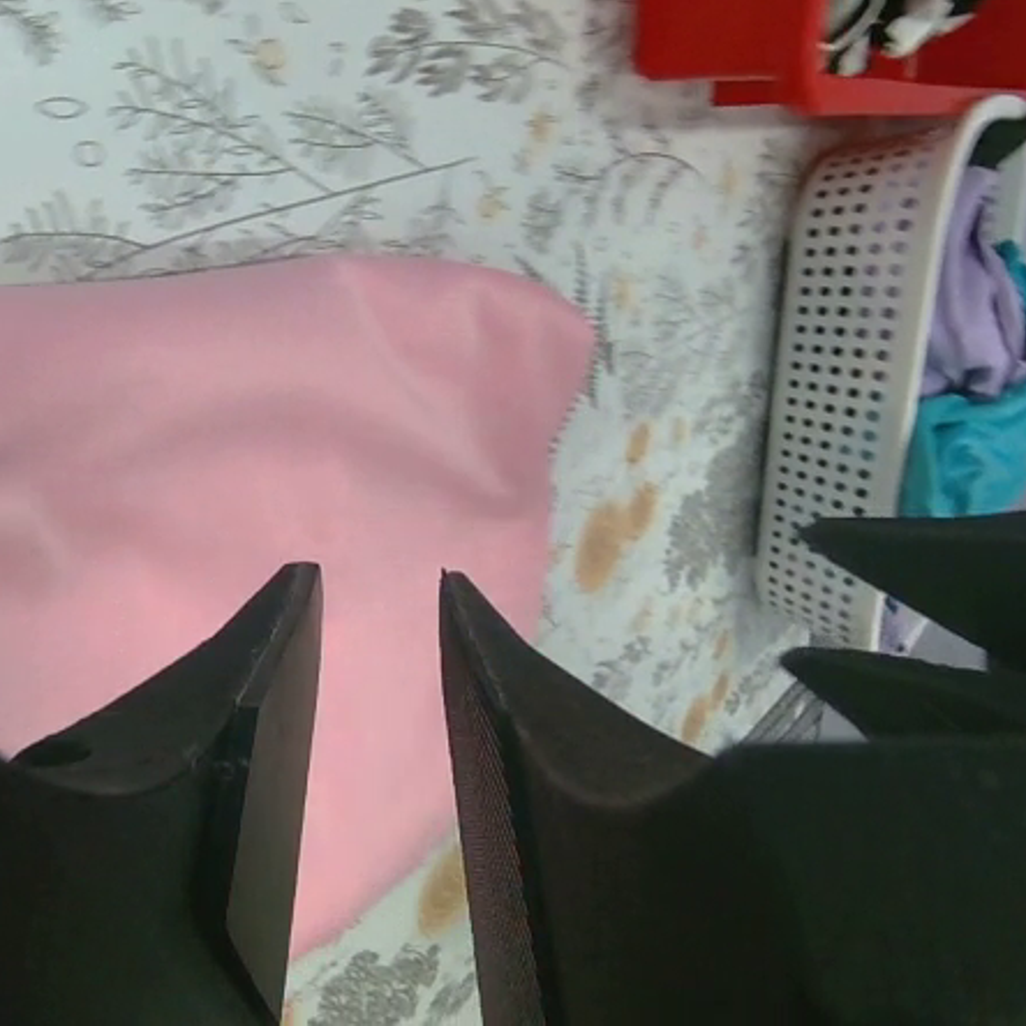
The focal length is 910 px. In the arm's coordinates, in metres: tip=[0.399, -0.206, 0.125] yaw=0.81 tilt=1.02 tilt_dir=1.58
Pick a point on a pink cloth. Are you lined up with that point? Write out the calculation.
Pink cloth: at (54, 477)
Where the gripper would land, going straight down: (82, 496)
Gap right in the image ≈ -0.007 m
Gap up in the image ≈ 0.006 m
Image right, in the arm's axes = (cos(yaw), sin(yaw)) = (cos(0.81), sin(0.81)) = (0.689, 0.724)
Image up, in the arm's axes = (-sin(yaw), cos(yaw)) = (-0.724, 0.689)
Move = gap right × image right + gap up × image up = -0.007 × (0.689, 0.724) + 0.006 × (-0.724, 0.689) = (-0.009, -0.001) m
New position = tip + move = (0.399, -0.206) + (-0.009, -0.001) = (0.390, -0.207) m
Distance to move = √((-0.009)² + (-0.001)²) = 0.009 m
Lined up (within 0.02 m)? 0.009 < 0.02, so yes
